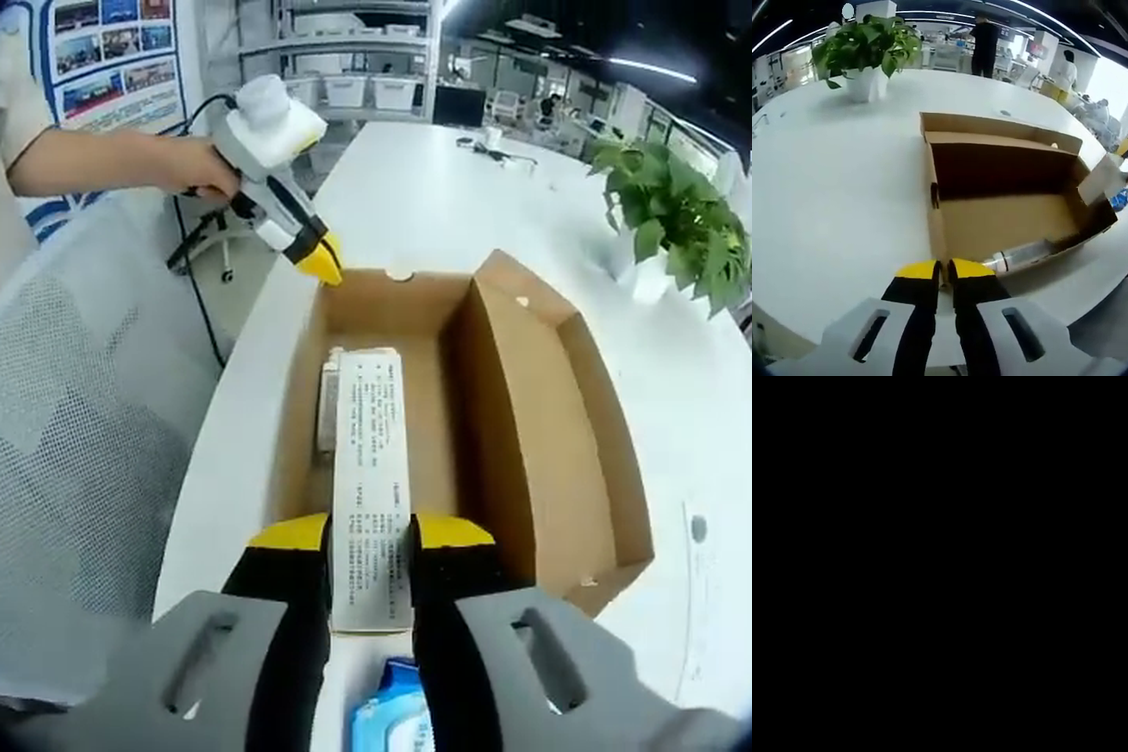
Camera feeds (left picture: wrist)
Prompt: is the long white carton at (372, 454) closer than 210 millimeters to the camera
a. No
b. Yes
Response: b

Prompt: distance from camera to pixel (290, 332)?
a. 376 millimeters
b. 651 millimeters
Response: a

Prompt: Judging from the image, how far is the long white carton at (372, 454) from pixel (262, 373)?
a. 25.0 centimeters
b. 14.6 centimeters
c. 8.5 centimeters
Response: a

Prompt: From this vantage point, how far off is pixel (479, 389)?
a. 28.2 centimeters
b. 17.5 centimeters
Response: a

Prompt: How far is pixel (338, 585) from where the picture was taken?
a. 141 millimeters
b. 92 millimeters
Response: b

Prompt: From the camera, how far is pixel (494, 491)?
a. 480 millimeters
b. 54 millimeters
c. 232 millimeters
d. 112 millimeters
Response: c

